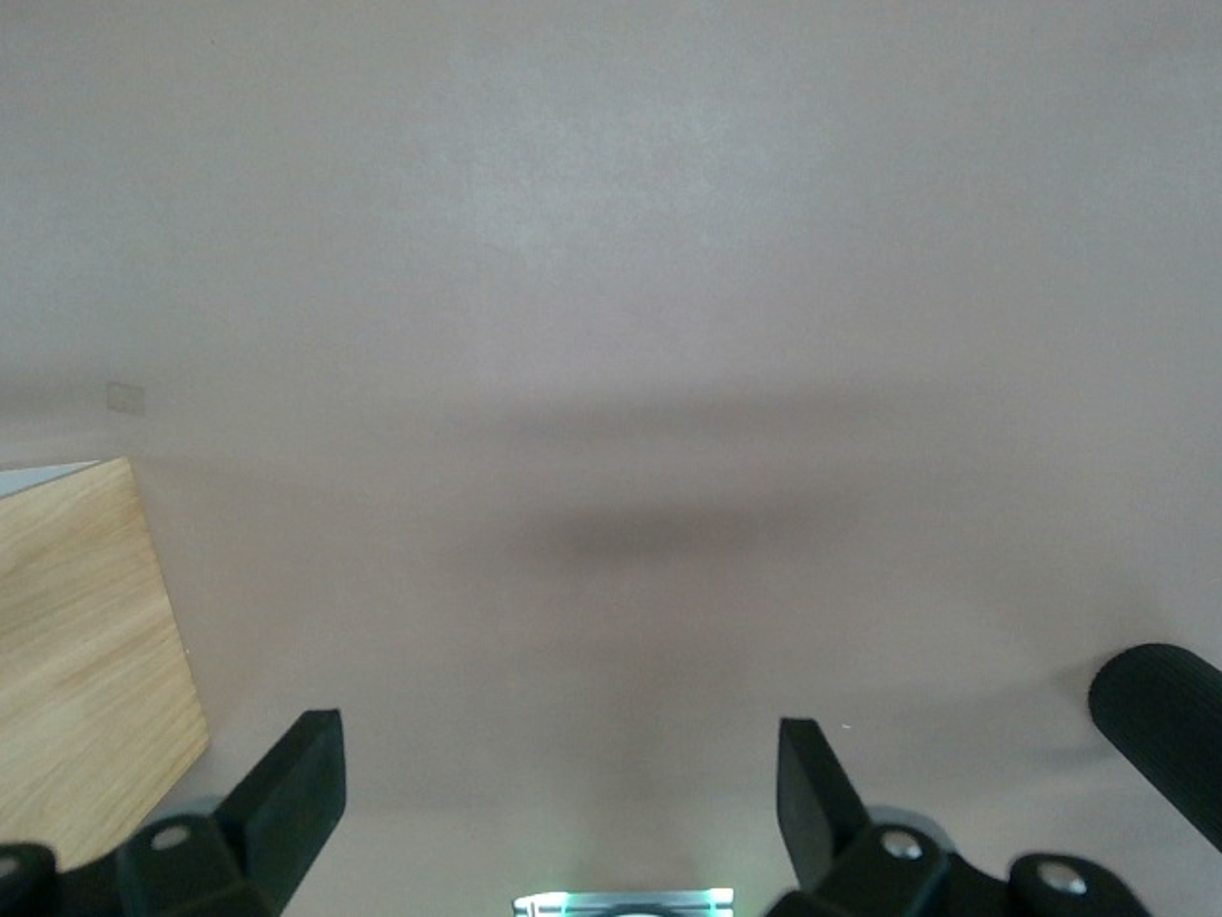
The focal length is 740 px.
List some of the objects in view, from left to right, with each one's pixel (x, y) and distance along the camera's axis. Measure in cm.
1. light wooden box: [102, 715]; 51.3 cm
2. black cylinder: [1159, 705]; 52.0 cm

